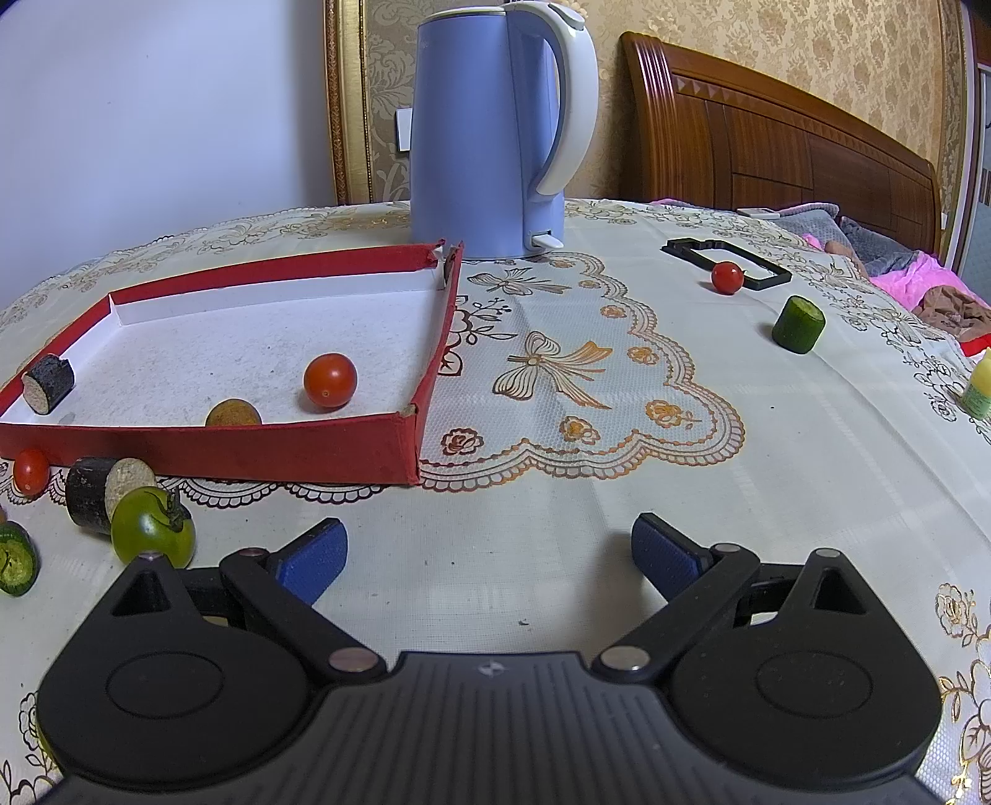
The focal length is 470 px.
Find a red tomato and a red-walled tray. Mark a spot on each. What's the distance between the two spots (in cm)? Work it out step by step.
Red tomato: pixel (332, 376), depth: about 20.6 cm
Red-walled tray: pixel (370, 286), depth: about 31.6 cm
Difference in the image plane: about 7.4 cm
Depth difference = 31.6 - 20.6 = 11.0 cm
Distance = sqrt(difference in the image plane^2 + depth difference^2) = sqrt(7.4^2 + 11.0^2) = 13.3 cm
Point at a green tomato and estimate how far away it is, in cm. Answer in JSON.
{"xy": [149, 515], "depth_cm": 12.7}
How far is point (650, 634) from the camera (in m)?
0.061
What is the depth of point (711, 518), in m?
0.161
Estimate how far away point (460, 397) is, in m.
0.226
